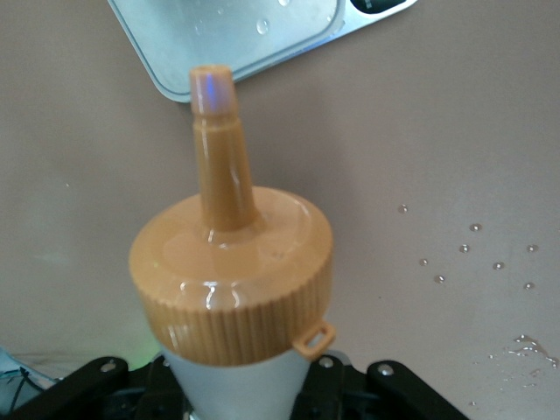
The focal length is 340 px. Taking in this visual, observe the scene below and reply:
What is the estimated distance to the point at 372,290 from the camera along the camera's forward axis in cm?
37.5

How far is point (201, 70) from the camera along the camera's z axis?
0.777ft

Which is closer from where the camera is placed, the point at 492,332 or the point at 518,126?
the point at 518,126

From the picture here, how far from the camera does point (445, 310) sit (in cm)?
37.5

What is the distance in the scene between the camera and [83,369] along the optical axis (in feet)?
0.353

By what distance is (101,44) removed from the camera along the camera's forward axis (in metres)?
0.276

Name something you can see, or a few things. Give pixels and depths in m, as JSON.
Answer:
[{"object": "scale", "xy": [245, 34], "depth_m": 0.224}, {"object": "sauce bottle", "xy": [232, 288], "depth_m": 0.107}]

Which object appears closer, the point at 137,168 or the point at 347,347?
the point at 137,168

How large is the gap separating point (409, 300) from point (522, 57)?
251mm

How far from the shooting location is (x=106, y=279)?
427mm

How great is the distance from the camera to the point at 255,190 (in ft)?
1.030

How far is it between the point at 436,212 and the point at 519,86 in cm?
11.9

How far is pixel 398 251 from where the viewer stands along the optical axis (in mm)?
343

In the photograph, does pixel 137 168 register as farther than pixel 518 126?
Yes

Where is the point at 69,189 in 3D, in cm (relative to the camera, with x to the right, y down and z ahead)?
(-22.8, -2.4, 35.9)

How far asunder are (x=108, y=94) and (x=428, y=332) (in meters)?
0.421

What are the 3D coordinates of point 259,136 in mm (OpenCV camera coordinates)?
(-20, -66, 300)

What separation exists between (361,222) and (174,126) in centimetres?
19.8
